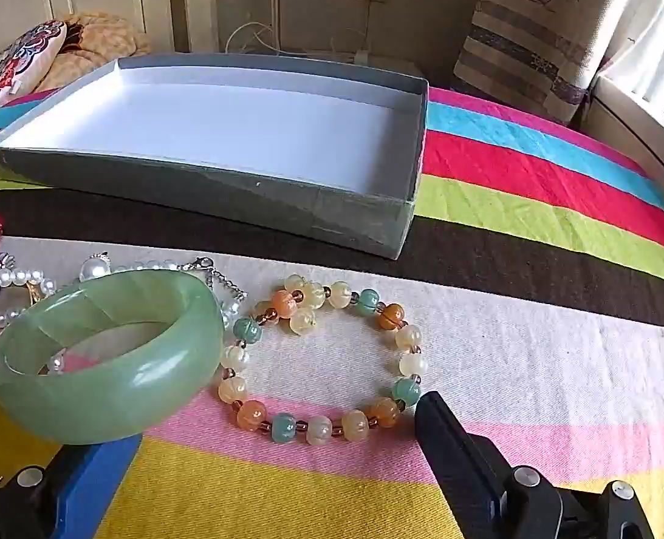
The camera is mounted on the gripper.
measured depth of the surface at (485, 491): 68 mm.
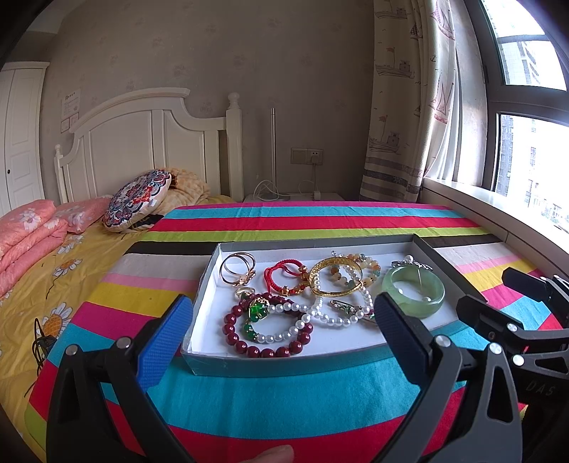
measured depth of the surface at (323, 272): 268 mm.
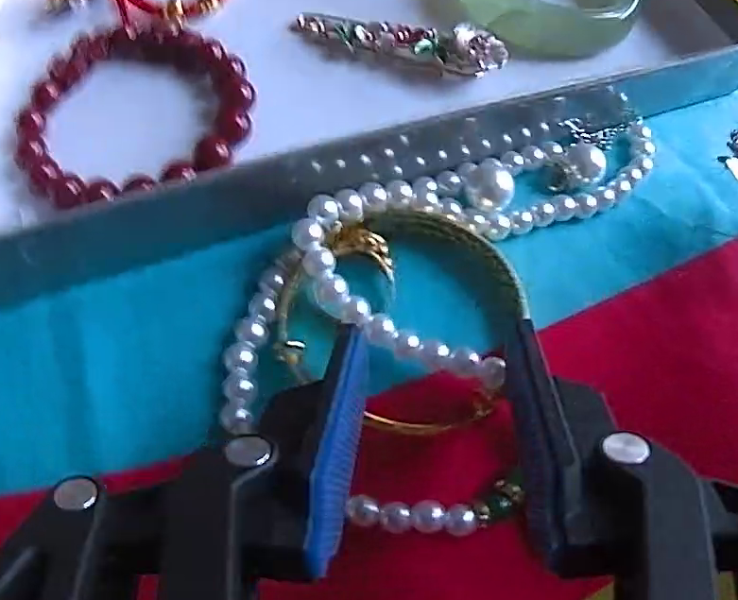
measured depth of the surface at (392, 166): 149 mm.
